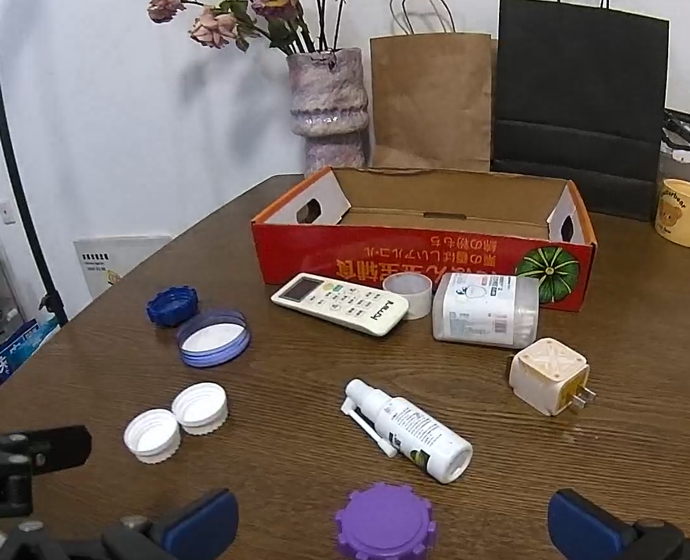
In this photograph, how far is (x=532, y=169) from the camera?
0.678 meters

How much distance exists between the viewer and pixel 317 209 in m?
0.599

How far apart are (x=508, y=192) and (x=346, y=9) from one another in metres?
0.470

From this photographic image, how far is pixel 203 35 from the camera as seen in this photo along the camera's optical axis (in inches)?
25.60

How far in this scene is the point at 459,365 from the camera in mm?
357

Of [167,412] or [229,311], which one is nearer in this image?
[167,412]

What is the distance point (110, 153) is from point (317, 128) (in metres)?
0.668

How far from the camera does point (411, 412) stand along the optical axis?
0.276 metres

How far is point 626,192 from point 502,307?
439mm

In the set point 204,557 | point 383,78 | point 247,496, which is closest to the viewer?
point 204,557

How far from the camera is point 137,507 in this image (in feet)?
0.859

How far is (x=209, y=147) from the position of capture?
1.007 meters

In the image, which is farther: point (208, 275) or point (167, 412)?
point (208, 275)

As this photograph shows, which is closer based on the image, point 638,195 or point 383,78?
point 638,195

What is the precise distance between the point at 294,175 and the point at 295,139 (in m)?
0.076

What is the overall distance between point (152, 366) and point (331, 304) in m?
0.170

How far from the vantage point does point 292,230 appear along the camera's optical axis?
463mm

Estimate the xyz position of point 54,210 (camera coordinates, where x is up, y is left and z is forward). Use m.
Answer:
(0.262, 0.904, 1.290)

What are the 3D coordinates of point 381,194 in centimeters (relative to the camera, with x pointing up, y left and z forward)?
(12.0, -4.8, 65.9)

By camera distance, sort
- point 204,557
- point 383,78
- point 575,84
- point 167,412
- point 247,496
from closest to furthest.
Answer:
point 204,557 < point 247,496 < point 167,412 < point 575,84 < point 383,78

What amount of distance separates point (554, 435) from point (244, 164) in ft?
2.871

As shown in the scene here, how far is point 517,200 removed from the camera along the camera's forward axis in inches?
23.46

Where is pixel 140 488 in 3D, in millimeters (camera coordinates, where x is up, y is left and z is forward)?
(-131, 140, 276)
